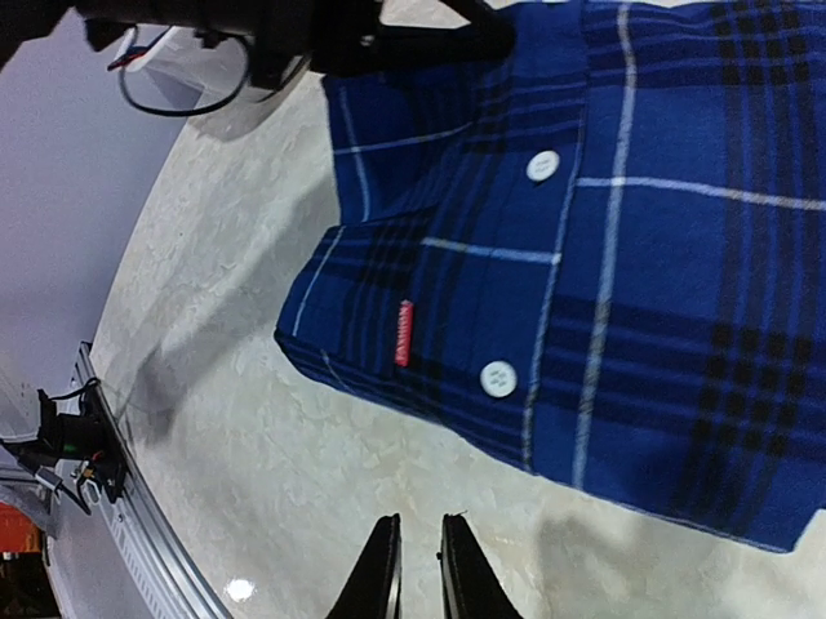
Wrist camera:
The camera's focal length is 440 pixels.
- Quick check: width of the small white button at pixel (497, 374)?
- Something like 1.3 centimeters.
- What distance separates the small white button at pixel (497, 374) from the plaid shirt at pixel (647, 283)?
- That's roughly 6.0 centimeters.
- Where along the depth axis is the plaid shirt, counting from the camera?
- Roughly 12.5 centimeters from the viewpoint.
